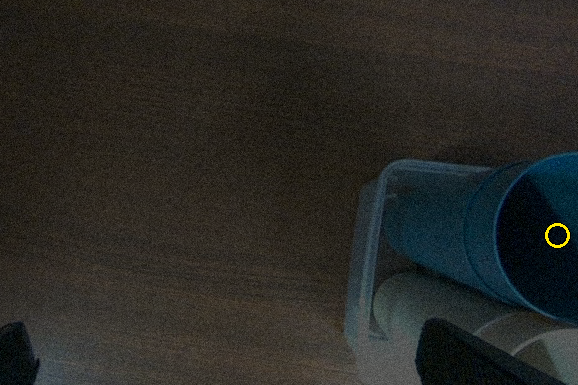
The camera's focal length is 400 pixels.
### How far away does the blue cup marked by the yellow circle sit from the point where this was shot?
Looks like 0.247 m.

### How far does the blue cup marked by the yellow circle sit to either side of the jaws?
0.204 m right, more or less.

